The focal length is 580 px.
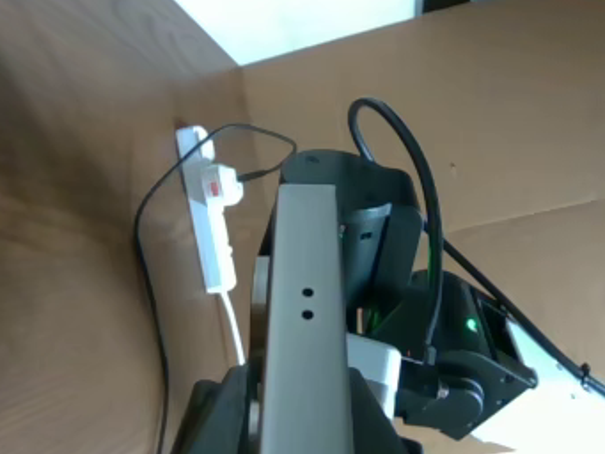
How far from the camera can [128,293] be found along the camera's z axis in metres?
0.524

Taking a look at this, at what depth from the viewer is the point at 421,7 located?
1070mm

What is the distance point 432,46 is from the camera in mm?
1087

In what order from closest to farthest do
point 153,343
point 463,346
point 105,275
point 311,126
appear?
point 463,346
point 105,275
point 153,343
point 311,126

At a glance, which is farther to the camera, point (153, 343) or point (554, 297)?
point (554, 297)

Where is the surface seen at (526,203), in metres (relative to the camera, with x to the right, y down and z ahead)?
(0.410, -0.045, 1.050)

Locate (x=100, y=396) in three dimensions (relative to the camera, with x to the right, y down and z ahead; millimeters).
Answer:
(-153, 128, 447)

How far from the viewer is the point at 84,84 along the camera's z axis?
518 mm

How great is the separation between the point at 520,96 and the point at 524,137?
0.077 meters

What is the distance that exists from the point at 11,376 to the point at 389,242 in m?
0.245

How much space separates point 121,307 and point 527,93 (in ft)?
2.797

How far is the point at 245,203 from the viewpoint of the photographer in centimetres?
100.7

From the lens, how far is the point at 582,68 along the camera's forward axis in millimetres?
1031

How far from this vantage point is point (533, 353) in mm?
360

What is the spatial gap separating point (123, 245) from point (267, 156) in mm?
641

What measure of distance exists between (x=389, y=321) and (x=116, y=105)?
15.49 inches

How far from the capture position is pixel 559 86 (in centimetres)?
103.9

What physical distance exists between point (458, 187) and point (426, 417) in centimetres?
82.1

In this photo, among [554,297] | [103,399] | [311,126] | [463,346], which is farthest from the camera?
[311,126]

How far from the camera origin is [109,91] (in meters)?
0.566

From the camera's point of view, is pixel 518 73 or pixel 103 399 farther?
pixel 518 73

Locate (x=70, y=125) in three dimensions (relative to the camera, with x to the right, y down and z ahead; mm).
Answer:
(-194, -86, 480)

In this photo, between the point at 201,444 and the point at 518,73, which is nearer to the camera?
the point at 201,444
